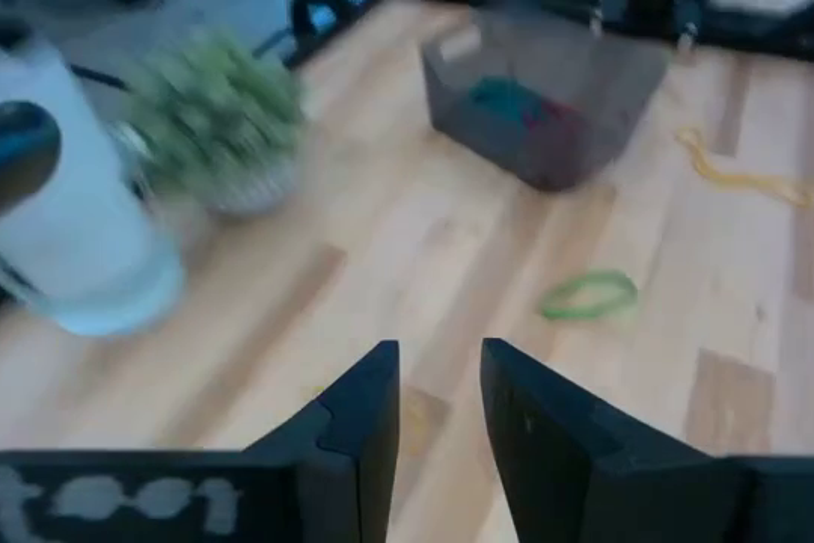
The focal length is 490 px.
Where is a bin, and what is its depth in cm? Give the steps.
Position in the image: (546, 92)
Endpoints: (447, 37), (631, 135)
Size in the image = √((631 - 447)² + (135 - 37)²) = 208 px
Physical size ≈ 20.4 cm
Distance from the camera = focal length × physical size / size in the image = 490 × 20.4 / 208 = 48.1 cm
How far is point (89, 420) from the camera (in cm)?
32.7
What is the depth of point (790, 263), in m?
0.372
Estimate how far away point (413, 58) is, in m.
0.608
